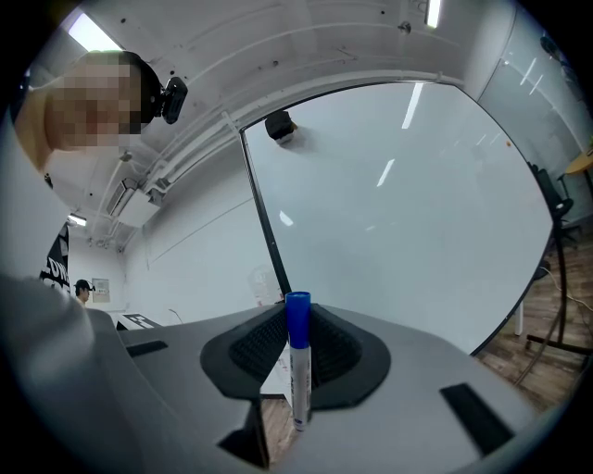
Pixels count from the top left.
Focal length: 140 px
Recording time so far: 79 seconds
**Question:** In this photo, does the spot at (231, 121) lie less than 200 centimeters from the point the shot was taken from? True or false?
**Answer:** True

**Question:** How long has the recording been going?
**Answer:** The recording has been going for 79 seconds.

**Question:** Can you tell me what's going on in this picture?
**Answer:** A fisheye view from a gripper shows a marker held between its dark jaws in front of a large whiteboard, with a person wearing a head-mounted device nearby.

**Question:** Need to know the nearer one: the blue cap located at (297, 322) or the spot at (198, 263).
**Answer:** The blue cap located at (297, 322)

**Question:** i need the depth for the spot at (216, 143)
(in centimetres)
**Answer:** 135.9 centimeters

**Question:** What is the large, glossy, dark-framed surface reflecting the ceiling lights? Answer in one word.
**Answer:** Whiteboard

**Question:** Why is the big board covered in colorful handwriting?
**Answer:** The big board isn't covered in handwriting; its surface looks blank apart from reflections of the lights.

